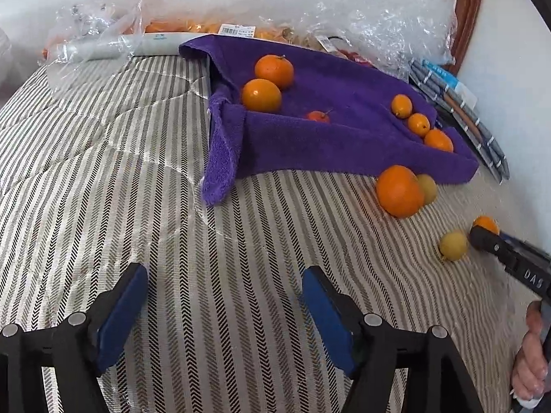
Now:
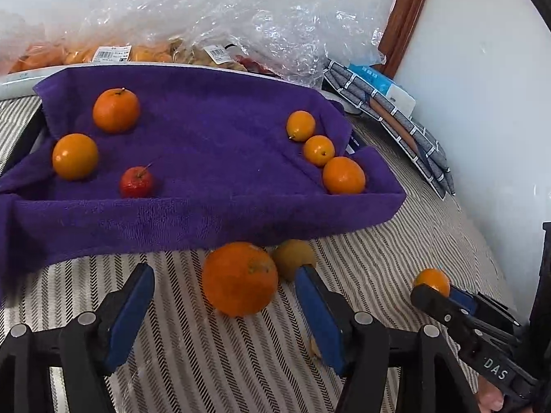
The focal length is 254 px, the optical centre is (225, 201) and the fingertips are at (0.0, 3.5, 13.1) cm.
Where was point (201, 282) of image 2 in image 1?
[374, 194]
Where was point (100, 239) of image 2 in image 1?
[305, 154]
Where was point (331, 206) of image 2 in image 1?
[438, 159]
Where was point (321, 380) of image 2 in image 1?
[452, 275]
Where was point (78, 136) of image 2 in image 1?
[265, 81]
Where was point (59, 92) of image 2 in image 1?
[217, 50]
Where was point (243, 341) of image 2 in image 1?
[405, 238]
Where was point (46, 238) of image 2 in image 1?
[259, 149]
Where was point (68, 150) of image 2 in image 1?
[258, 91]
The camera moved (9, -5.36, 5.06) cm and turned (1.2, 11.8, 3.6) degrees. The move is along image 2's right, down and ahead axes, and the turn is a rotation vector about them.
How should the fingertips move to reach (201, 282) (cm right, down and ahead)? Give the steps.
Match in image 1: (374, 194)
Lens distortion: too large to triangulate
Depth by eye: about 13.0 cm
Right of the camera: about -1.2 cm
Down from the camera: about 4.3 cm
Offset = (right, down, depth) - fingertips = (-1.2, 4.3, 13.0) - (0.0, 3.5, 13.1) = (-1.2, 0.8, -0.1) cm
If I closed now, would that point be between the fingertips? yes
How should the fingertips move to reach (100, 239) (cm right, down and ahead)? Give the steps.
Match in image 1: (305, 154)
Lens distortion: too large to triangulate
Depth by eye: about 12.8 cm
Right of the camera: about -6.9 cm
Down from the camera: about 2.1 cm
Offset = (right, down, depth) - fingertips = (-6.9, 2.1, 12.8) - (0.0, 3.5, 13.1) = (-6.9, -1.4, -0.3) cm
If I closed now, would that point be between the fingertips? no
